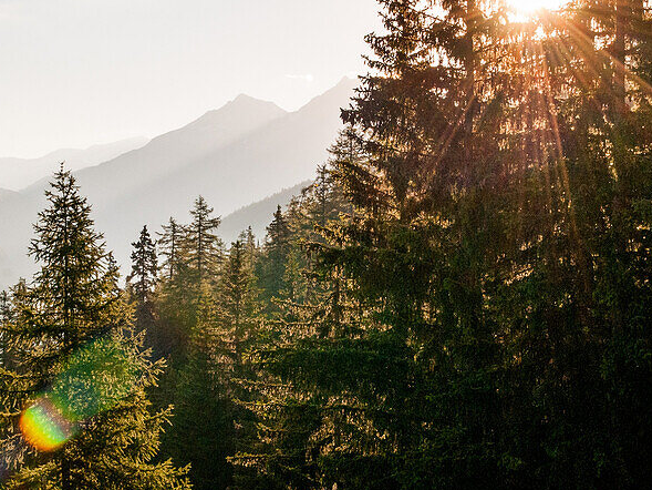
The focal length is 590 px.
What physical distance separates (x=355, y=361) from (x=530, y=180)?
15.9 feet

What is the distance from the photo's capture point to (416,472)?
11056 mm

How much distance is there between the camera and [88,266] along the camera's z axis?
13.7 meters

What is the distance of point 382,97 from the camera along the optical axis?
13.9 meters

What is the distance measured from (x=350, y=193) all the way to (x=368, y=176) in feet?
1.85

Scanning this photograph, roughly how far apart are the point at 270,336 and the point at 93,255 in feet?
16.0

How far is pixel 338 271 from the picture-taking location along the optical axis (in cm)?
1345

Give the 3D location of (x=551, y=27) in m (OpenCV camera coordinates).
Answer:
(4.53, -4.47, 13.24)

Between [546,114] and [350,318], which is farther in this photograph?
[350,318]

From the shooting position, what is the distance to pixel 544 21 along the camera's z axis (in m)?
13.0

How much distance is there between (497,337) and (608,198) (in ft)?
9.80

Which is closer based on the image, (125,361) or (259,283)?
(125,361)

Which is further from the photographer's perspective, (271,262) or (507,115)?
(271,262)

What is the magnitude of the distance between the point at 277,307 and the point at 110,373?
30.4m

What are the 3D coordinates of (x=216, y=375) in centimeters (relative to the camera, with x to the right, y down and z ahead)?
(-550, 647, 2896)

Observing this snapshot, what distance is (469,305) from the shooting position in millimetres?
11199

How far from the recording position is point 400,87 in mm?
13465

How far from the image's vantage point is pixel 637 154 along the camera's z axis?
10303 mm

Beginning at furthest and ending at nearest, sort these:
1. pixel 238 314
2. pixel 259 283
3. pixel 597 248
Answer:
1. pixel 259 283
2. pixel 238 314
3. pixel 597 248

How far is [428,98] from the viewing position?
13.4m

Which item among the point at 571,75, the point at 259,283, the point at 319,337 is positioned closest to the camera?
the point at 571,75

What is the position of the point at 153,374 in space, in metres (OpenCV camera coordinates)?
(-4.58, 3.42, 15.18)

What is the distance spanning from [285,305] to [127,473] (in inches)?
397
